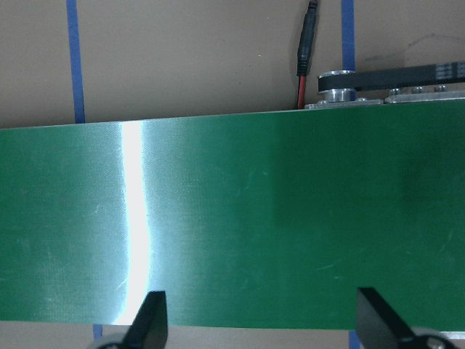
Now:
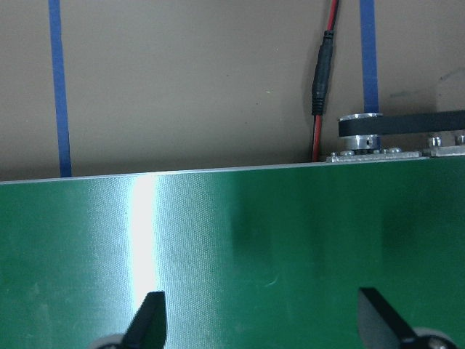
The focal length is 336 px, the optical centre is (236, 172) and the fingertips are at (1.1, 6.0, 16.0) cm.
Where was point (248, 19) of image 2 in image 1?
out of view
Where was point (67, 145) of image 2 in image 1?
[82, 103]
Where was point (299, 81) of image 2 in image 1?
[287, 46]
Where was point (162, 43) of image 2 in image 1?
[167, 12]
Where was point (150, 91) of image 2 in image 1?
[156, 54]
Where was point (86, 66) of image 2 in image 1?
[98, 32]
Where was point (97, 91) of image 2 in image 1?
[109, 54]
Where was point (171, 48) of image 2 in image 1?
[175, 16]
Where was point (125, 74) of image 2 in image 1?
[134, 39]
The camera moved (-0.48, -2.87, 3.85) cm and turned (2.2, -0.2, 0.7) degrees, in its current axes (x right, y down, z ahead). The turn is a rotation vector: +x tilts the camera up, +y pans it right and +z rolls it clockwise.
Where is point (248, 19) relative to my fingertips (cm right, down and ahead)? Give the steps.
Same point in image 1: out of view, so can't triangulate
Estimated depth ≈ 25.2 cm
Right of the camera = (x - centre x) * depth / focal length = (248 - 236) * 25.2 / 336 = 0.9 cm
Down from the camera = (y - centre y) * depth / focal length = (19 - 172) * 25.2 / 336 = -11.5 cm
Offset = (right, down, depth) - fingertips = (0.9, -11.5, 25.2) - (1.1, 6.0, 16.0) = (-0.2, -17.5, 9.2) cm
Between the fingers? no
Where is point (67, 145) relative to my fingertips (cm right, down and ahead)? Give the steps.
Same point in image 1: (82, 103)
Lens distortion: small
Corrected for the turn = (82, 103) rotated by (-2.2, 0.2, -0.7) degrees = (84, 118)
Parallax in y = 118 - 145 = -27 px
Pixels from centre = 118 - 172 = -54 px
Depth = (focal length * move down - pixels from centre * move ahead) / parallax = (336 * (-2.87) - (-54) * 3.85) / (-27) = (-964.32 - (-207.9)) / (-27) = -756.42 / (-27) = 28.0 cm
Right of the camera = (x - centre x) * depth / focal length = (67 - 236) * 28.0 / 336 = -14.1 cm
Down from the camera = (y - centre y) * depth / focal length = (145 - 172) * 28.0 / 336 = -2.2 cm
Offset = (right, down, depth) - fingertips = (-14.1, -2.2, 28.0) - (1.1, 6.0, 16.0) = (-15.2, -8.2, 12.0) cm
Between the fingers? no
